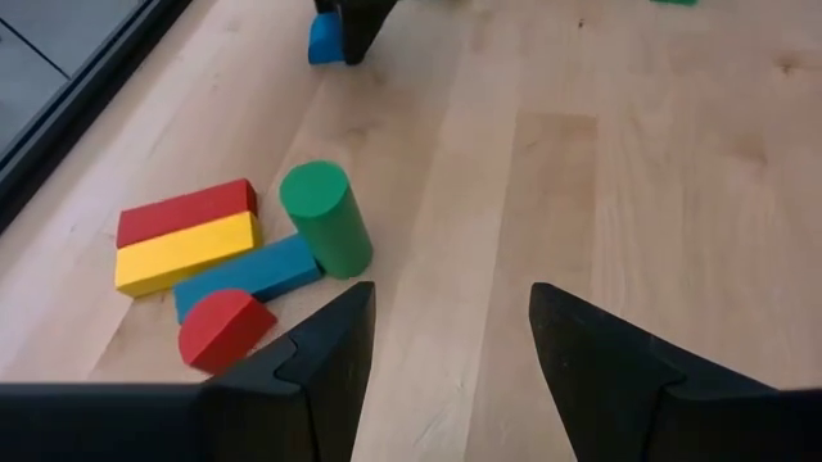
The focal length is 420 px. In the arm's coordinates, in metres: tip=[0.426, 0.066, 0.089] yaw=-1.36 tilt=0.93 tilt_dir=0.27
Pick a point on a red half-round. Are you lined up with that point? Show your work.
Red half-round: pixel (226, 326)
Spot straight below the gripper: (453, 391)
Error right in the image ~ -0.099 m
Error up in the image ~ 0.022 m
Image right, in the arm's axes = (cos(yaw), sin(yaw)) = (cos(-1.36), sin(-1.36)) = (0.209, -0.978)
Image up, in the arm's axes = (-sin(yaw), cos(yaw)) = (0.978, 0.209)
Move = error right * image right + error up * image up = -0.099 * (0.209, -0.978) + 0.022 * (0.978, 0.209) = (0.001, 0.101) m
Target = tip + move = (0.426, 0.066) + (0.001, 0.101) = (0.427, 0.167) m
Distance to move = sqrt(0.001**2 + 0.101**2) = 0.101 m
Lined up (within 0.02 m)? 0.101 >= 0.02, so no
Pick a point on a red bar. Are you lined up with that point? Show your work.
Red bar: pixel (186, 213)
Spot straight below the gripper: (453, 391)
Error right in the image ~ -0.145 m
Error up in the image ~ 0.093 m
Image right, in the arm's axes = (cos(yaw), sin(yaw)) = (cos(-1.36), sin(-1.36)) = (0.209, -0.978)
Image up, in the arm's axes = (-sin(yaw), cos(yaw)) = (0.978, 0.209)
Move = error right * image right + error up * image up = -0.145 * (0.209, -0.978) + 0.093 * (0.978, 0.209) = (0.061, 0.161) m
Target = tip + move = (0.426, 0.066) + (0.061, 0.161) = (0.487, 0.227) m
Distance to move = sqrt(0.061**2 + 0.161**2) = 0.172 m
Lined up (within 0.02 m)? 0.172 >= 0.02, so no
